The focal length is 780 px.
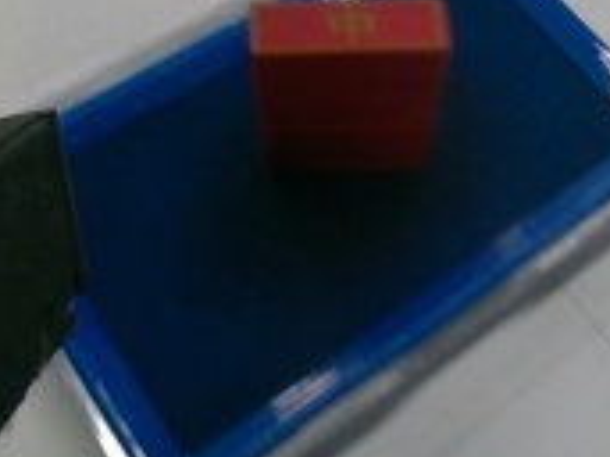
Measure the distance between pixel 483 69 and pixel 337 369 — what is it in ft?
0.248

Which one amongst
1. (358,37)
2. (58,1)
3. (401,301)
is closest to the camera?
(358,37)

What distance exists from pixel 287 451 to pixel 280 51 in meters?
0.070

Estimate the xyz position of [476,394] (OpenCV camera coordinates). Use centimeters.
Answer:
(3.5, 3.4, 15.6)

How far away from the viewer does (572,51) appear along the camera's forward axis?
0.171 m

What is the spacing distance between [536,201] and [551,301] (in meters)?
0.023

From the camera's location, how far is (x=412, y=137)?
0.150 metres

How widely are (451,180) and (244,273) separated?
47 millimetres

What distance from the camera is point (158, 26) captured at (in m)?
0.196

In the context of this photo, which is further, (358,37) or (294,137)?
(294,137)

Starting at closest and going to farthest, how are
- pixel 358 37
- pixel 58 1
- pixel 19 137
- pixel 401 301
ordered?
pixel 19 137 < pixel 358 37 < pixel 401 301 < pixel 58 1

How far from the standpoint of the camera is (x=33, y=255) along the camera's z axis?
8.3 centimetres

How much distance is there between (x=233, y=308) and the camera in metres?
0.152

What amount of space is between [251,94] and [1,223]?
0.320 ft

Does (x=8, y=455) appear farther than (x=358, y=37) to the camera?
Yes

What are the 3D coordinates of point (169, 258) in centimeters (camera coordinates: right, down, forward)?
(-2.6, 0.6, 15.6)

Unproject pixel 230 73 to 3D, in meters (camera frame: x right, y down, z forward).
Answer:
(-0.016, -0.034, 0.172)

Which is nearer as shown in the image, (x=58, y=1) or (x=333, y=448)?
(x=333, y=448)

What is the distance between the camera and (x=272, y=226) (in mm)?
158

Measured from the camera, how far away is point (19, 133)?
81 millimetres

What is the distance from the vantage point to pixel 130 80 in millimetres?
170

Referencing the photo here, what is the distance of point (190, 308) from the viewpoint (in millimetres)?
152

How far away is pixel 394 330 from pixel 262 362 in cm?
2.5
